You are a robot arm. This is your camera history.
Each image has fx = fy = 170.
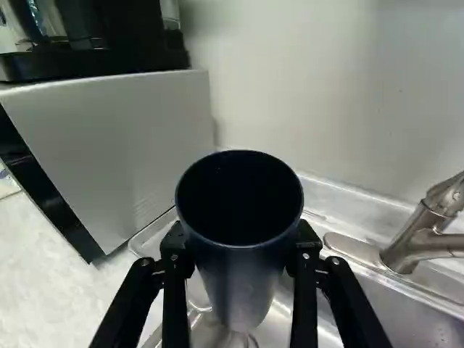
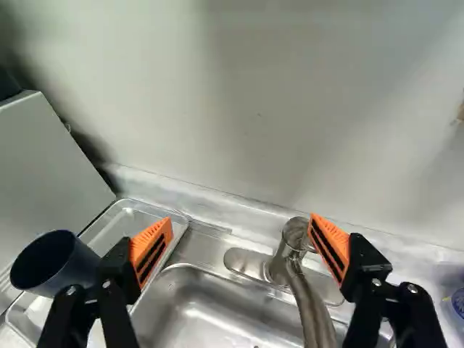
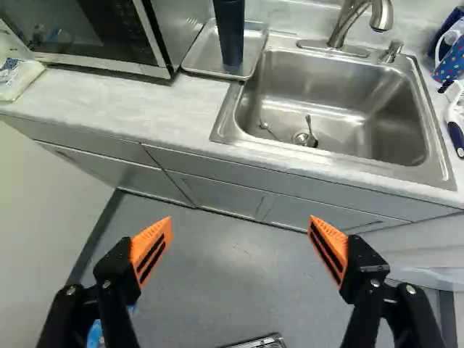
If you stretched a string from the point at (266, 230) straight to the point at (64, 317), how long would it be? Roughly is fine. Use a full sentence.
Measured in 3D, the distance from the point at (266, 230) to the point at (64, 317) is 1213 millimetres.
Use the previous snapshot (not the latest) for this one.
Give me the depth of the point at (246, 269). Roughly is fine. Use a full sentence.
The estimated depth of the point at (246, 269) from the camera is 385 millimetres.
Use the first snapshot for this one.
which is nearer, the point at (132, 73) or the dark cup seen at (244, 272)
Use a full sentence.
The nearer to the camera, of the point at (132, 73) and the dark cup seen at (244, 272), is the dark cup seen at (244, 272).
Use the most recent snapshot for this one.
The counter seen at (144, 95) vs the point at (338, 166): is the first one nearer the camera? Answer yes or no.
no
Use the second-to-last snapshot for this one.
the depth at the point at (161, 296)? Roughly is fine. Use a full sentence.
From where the picture was taken, the point at (161, 296) is about 415 millimetres away.
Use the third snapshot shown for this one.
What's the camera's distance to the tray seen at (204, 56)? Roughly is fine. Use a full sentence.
The tray seen at (204, 56) is at a depth of 616 millimetres.
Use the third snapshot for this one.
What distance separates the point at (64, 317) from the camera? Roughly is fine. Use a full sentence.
The distance from the camera to the point at (64, 317) is 85 millimetres.
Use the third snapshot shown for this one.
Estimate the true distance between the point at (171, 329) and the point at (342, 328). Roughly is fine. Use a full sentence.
Taking depth into account, the point at (171, 329) and the point at (342, 328) are 1001 millimetres apart.
